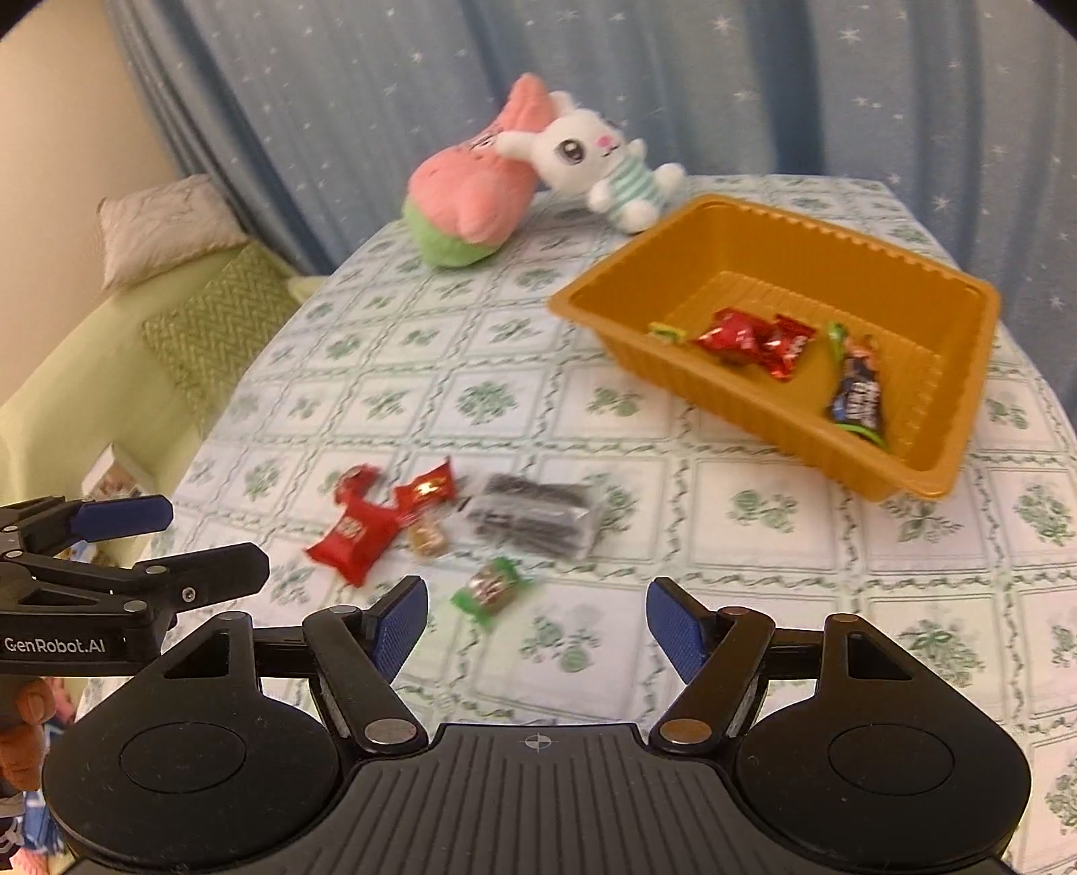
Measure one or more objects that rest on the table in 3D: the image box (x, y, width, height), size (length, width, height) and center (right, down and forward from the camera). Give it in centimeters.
1. clear plastic packet: [462, 474, 140, 87]; [7.6, 4.0, 2.1]; [-0.1, 4.6, 28.6] cm

